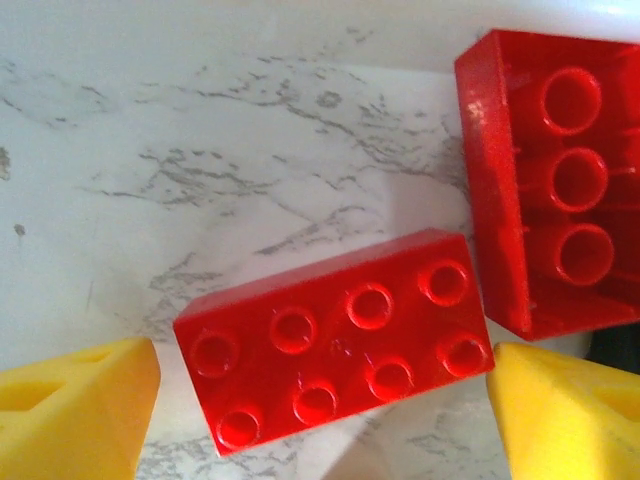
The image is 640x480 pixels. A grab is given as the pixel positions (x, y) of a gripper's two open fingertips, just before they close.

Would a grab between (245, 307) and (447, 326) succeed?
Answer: No

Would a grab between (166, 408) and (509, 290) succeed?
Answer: No

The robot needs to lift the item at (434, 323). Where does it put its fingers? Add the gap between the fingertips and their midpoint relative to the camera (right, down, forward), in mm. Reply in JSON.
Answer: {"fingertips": [[300, 216], [363, 421]], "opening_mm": 54, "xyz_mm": [4, 21, 95]}

